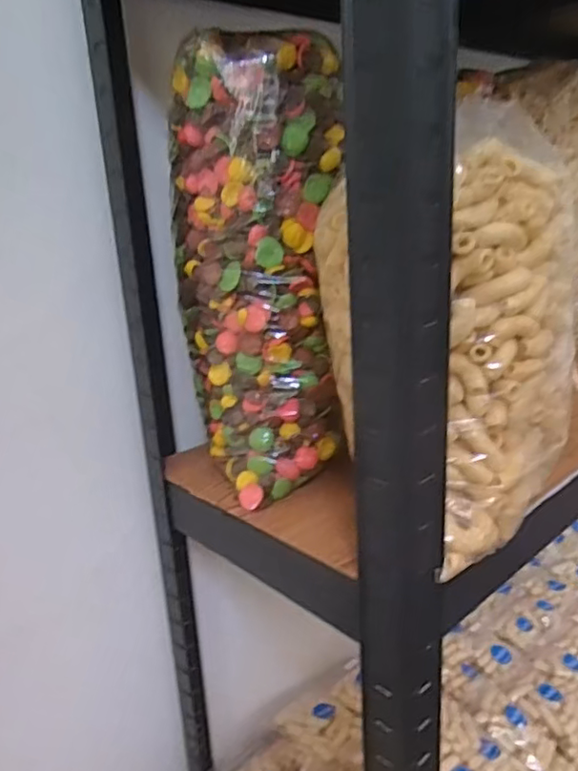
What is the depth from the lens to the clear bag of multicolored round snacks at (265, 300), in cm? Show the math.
Edges: (256, 33), (256, 510)
Actual size across the line of sight: about 38.3 cm
Size in the image = 510 - 33 = 477 px
Focal length: about 610 px
Distance = focal length * actual size / size in the image = 610 * 38.3 / 477 = 49.0 cm
